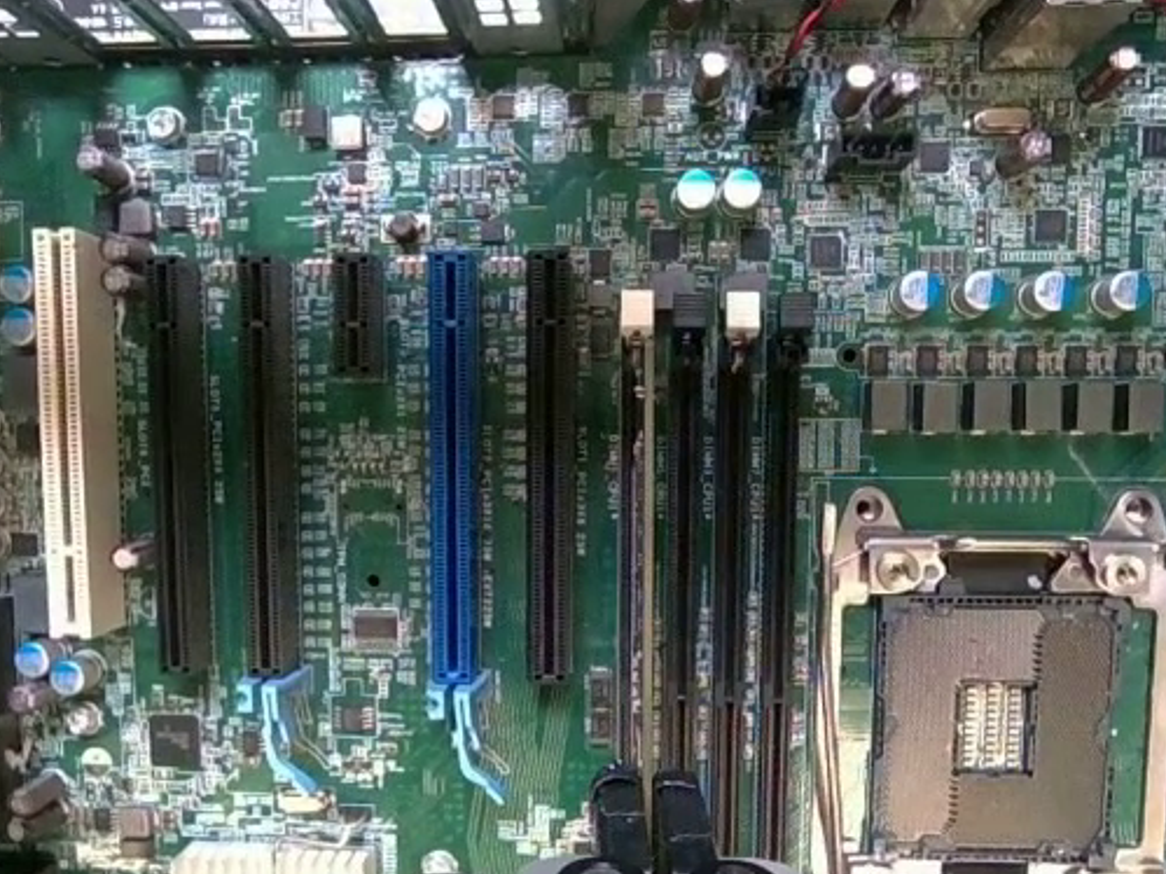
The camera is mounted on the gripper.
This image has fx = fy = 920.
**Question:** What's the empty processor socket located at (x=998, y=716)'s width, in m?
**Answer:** I'd put it at 0.049 m.

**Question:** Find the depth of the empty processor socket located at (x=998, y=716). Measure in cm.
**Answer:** About 19.7 cm from the camera.

